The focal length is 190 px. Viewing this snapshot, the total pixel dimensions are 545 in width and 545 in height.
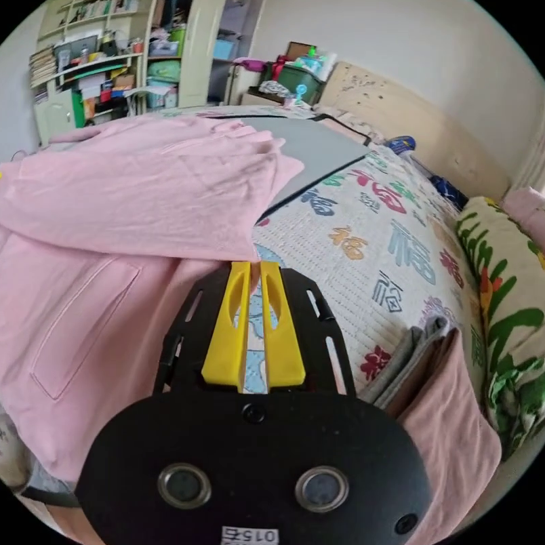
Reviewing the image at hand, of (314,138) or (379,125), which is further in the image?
(379,125)

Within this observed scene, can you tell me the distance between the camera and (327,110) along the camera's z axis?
5.313ft

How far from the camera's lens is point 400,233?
19.45 inches

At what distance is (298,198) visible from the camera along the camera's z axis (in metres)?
0.435

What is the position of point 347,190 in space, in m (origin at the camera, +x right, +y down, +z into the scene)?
(0.233, -0.248, 0.538)

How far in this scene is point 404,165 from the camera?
1.305 metres

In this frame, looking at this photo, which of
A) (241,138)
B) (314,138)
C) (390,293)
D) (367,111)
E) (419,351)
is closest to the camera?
(419,351)

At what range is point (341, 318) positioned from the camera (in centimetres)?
28.4

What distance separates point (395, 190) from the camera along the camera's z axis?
0.716m

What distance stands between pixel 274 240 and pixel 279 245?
1.2 cm

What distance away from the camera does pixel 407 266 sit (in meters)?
0.412

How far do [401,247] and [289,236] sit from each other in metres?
0.330

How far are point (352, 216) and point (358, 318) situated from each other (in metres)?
0.276

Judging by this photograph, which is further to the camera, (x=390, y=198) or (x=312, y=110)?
(x=312, y=110)

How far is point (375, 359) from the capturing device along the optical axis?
0.841 feet

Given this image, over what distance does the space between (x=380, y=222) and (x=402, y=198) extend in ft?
1.239

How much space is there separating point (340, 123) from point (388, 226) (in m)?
1.706

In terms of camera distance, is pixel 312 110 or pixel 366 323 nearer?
pixel 366 323

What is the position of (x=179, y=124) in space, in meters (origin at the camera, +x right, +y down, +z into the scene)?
(-0.326, -0.532, 0.515)

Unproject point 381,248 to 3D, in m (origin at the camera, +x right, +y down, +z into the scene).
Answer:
(0.259, -0.055, 0.416)

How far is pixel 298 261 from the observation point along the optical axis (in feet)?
1.064

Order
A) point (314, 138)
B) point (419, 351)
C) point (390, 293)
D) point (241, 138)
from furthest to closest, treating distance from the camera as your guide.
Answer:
point (314, 138), point (241, 138), point (390, 293), point (419, 351)

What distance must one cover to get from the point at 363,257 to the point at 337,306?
5.77 inches
